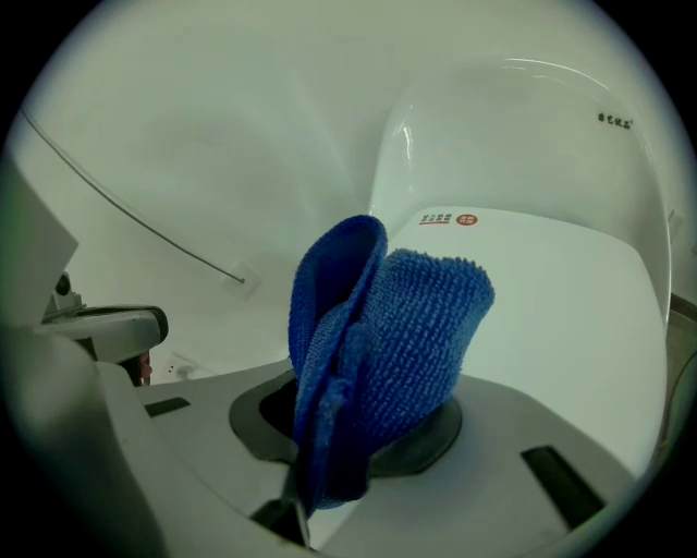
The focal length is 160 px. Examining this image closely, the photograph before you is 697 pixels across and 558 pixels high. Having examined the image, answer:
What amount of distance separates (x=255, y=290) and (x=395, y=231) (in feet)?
1.475

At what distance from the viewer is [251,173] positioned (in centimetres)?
37.6

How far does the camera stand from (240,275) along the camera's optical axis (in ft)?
1.392

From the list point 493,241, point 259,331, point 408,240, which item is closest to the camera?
point 493,241

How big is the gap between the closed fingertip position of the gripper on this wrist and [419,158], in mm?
236

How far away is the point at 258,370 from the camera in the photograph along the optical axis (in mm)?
74

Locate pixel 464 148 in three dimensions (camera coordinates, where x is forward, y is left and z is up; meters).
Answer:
(0.143, -0.138, 0.153)

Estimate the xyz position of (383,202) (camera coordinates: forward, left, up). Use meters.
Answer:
(0.207, -0.047, 0.100)

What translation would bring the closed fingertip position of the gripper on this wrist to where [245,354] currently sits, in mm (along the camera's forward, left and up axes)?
(365, 342, -212)

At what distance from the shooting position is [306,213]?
0.556m

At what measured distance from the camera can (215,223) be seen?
0.342 metres

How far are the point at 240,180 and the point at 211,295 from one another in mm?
324

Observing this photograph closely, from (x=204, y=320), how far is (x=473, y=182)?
2.100 feet

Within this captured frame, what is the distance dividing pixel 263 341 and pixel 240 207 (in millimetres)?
434

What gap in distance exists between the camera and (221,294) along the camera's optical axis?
1.292 feet

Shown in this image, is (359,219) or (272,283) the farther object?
(272,283)

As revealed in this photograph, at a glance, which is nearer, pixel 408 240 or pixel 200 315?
pixel 408 240

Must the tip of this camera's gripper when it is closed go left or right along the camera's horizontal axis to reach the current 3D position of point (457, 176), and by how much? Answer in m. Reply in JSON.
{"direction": "right", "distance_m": 0.142}

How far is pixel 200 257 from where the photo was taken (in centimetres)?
33.3

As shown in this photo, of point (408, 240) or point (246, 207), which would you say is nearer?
point (408, 240)

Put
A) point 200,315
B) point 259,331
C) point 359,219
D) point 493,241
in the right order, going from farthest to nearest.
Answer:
point 259,331 > point 200,315 > point 493,241 > point 359,219

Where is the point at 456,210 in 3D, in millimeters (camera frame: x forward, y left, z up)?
(161, -123, 75)

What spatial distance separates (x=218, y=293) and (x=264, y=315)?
0.165 m

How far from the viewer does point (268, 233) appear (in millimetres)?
461

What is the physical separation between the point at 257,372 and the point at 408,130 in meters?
0.278

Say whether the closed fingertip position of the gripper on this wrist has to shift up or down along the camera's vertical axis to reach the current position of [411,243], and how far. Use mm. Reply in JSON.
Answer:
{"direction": "up", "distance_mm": 90}

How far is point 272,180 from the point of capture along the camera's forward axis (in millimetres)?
431
